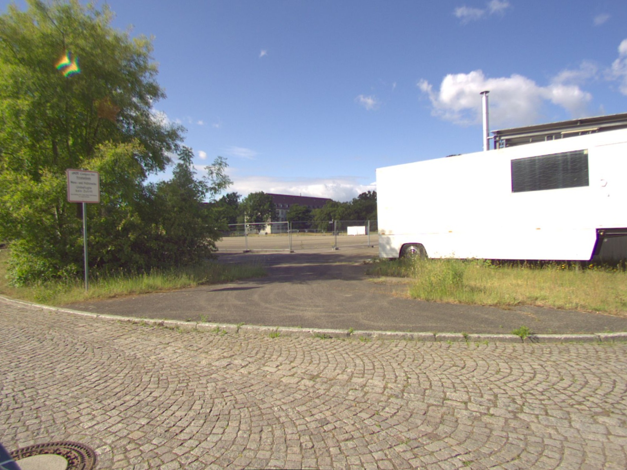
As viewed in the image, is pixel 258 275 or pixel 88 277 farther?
pixel 258 275

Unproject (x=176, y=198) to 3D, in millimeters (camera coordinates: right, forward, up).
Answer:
(-4955, 13809, 1278)

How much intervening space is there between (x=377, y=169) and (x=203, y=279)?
25.0 ft

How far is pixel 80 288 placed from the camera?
30.1 ft

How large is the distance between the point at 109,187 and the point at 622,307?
1229cm

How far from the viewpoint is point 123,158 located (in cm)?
988

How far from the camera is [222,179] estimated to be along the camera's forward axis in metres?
13.5

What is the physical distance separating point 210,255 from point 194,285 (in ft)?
7.97

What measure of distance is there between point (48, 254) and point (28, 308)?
314cm

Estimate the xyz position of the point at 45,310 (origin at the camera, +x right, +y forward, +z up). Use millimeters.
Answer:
(-5619, 7814, -1536)

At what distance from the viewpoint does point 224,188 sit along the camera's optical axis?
14305mm

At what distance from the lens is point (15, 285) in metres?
10.6

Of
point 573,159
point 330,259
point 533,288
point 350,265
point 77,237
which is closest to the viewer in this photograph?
point 533,288

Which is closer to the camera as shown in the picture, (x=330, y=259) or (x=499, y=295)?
(x=499, y=295)

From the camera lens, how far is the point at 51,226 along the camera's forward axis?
37.5 feet

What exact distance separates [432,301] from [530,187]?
7.85 m

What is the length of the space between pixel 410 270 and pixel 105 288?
28.3ft

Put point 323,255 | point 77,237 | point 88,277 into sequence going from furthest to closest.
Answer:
point 323,255
point 88,277
point 77,237

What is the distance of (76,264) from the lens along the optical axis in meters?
10.7

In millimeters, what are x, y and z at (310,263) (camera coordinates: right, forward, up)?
(-182, 18683, -1297)

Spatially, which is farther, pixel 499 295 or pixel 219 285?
pixel 219 285

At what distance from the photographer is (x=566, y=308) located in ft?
22.9

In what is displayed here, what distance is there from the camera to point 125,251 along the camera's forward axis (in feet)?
34.1
